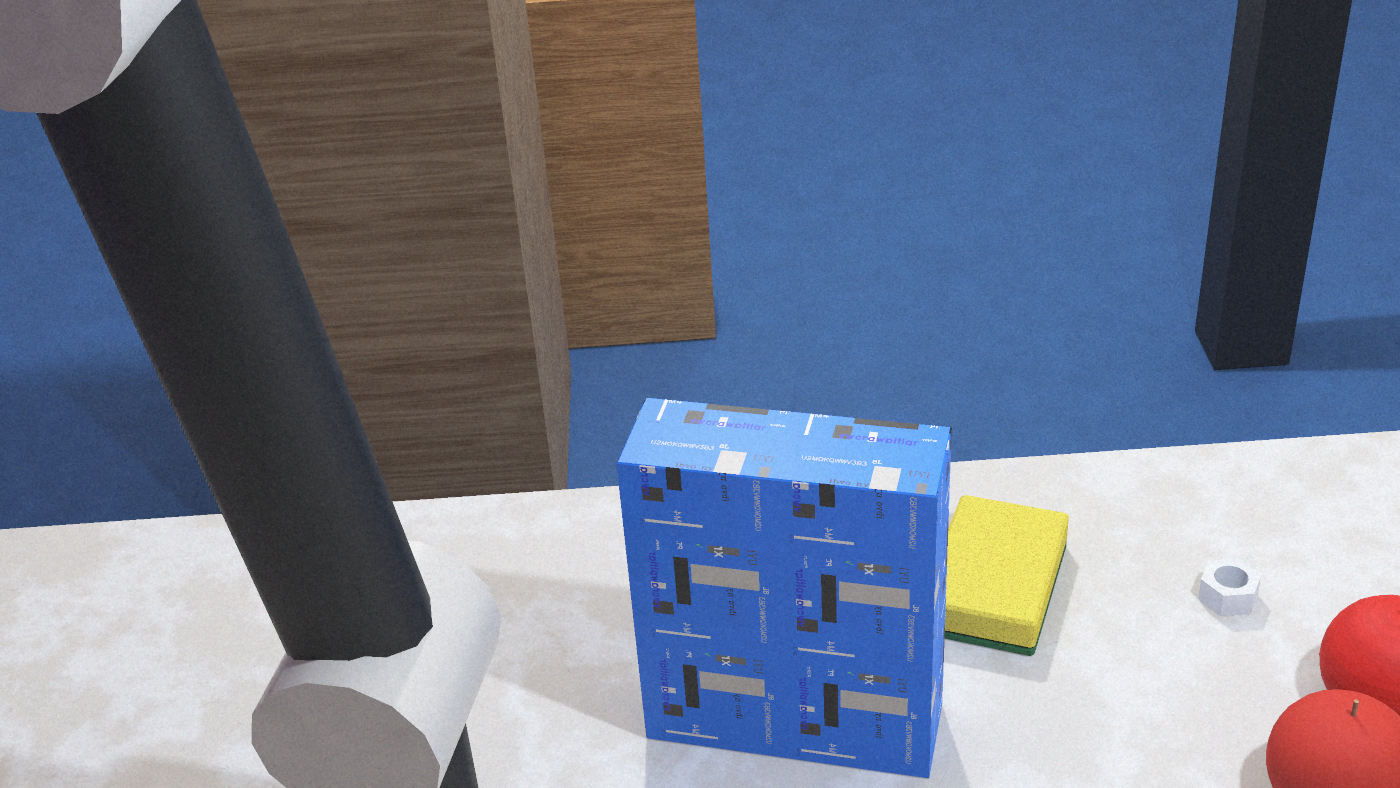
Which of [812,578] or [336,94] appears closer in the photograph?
[812,578]

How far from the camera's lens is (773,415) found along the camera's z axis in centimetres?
91.0

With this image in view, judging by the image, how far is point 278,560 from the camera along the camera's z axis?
72.8 cm

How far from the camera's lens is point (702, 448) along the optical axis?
890 millimetres

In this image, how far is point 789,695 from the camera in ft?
3.134

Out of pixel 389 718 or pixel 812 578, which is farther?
pixel 812 578

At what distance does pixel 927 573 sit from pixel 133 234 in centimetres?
43.0

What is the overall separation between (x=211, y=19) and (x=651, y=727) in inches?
37.76

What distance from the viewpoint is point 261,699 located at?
0.771 meters

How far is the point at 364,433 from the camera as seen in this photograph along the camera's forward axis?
2.439ft

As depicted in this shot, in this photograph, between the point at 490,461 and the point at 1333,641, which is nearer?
the point at 1333,641

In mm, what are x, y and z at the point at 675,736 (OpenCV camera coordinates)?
(-14, 197, 997)

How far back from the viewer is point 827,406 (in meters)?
2.302

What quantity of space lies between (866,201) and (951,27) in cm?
66.5

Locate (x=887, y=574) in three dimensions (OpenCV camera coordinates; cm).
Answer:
(9.6, 9.2, 88.6)

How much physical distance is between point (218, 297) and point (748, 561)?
0.344m

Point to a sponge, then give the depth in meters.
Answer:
[1001,572], 1.061 meters

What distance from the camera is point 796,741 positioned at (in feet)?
3.201
